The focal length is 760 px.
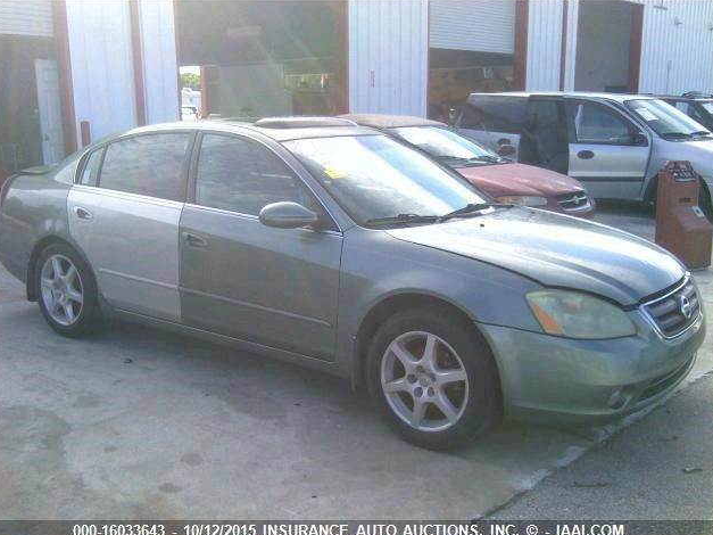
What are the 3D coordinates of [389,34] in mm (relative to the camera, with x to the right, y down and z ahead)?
(627, -4420, 14489)

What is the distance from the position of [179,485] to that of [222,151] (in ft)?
6.63

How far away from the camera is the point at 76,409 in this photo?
4100mm

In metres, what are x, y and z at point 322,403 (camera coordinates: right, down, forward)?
(-0.19, 0.75, 4.21)

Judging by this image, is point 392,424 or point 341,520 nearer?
point 341,520

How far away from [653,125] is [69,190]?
7777mm

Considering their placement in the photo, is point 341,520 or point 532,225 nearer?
point 341,520

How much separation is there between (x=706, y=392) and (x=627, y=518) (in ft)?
5.24

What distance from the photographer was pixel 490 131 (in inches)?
420

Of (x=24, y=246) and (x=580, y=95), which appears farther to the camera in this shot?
(x=580, y=95)

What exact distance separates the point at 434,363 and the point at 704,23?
24.3 meters

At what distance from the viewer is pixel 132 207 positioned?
15.6 ft

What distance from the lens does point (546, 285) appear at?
336 centimetres

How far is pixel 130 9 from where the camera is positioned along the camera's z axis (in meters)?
11.1

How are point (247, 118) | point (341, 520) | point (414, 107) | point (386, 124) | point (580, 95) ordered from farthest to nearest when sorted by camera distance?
1. point (414, 107)
2. point (580, 95)
3. point (386, 124)
4. point (247, 118)
5. point (341, 520)

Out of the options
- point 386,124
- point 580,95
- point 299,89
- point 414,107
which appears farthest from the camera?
point 299,89

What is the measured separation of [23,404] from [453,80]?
21.6 metres

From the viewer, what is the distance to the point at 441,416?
3.65 meters

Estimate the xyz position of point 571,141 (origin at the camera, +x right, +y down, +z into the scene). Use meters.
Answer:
(2.93, -1.71, 10.38)

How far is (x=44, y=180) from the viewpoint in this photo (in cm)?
545

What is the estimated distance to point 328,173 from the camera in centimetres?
415

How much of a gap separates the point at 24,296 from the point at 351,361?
3824mm

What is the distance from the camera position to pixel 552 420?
335 centimetres
